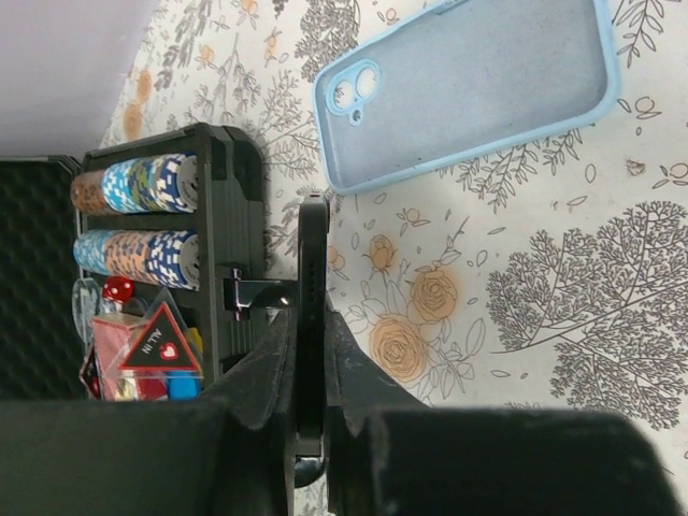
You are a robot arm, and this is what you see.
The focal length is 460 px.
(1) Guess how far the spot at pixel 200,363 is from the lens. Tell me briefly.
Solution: The depth of the spot at pixel 200,363 is 31.7 cm.
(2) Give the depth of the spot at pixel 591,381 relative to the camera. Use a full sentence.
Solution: The range from the camera to the spot at pixel 591,381 is 20.2 cm.
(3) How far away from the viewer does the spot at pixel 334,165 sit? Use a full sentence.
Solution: The spot at pixel 334,165 lies at roughly 27.9 cm from the camera.
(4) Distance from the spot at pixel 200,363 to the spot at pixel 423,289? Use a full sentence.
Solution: The spot at pixel 423,289 and the spot at pixel 200,363 are 16.7 cm apart.
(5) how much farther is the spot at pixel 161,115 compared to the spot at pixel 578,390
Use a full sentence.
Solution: The spot at pixel 161,115 is farther from the camera than the spot at pixel 578,390 by 20.6 cm.
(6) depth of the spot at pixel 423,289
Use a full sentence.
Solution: Seen from the camera, the spot at pixel 423,289 lies at a depth of 25.1 cm.
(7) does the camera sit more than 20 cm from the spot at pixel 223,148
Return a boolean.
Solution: true
